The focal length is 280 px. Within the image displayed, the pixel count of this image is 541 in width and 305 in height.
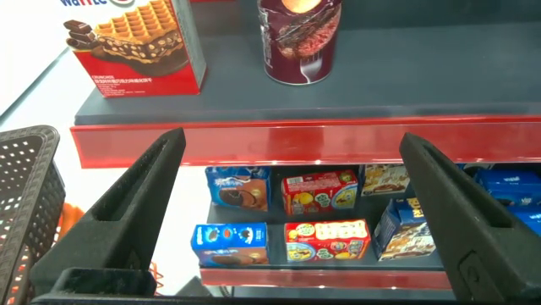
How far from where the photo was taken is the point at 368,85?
24.4 centimetres

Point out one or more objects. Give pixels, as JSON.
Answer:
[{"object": "dark basket", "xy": [25, 195]}]

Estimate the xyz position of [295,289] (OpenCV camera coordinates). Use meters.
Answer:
(0.051, 0.270, 0.560)

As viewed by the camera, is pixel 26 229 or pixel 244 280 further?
pixel 244 280

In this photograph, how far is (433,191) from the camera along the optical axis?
0.10m

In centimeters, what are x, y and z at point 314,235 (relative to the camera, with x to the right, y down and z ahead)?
(7.7, 14.0, 48.7)

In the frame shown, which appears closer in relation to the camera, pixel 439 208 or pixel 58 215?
pixel 439 208

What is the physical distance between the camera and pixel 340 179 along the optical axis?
0.55m

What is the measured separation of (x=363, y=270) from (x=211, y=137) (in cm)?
42.9

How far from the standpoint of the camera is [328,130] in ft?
0.75

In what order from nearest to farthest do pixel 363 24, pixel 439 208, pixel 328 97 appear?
pixel 439 208 → pixel 328 97 → pixel 363 24

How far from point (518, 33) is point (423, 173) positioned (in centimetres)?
29.8

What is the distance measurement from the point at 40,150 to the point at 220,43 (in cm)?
24.1

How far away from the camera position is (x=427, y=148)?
11.2 centimetres

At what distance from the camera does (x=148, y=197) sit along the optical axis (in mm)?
86

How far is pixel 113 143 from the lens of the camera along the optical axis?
0.25 metres

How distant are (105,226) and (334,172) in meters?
0.52

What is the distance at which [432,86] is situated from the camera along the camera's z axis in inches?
9.35
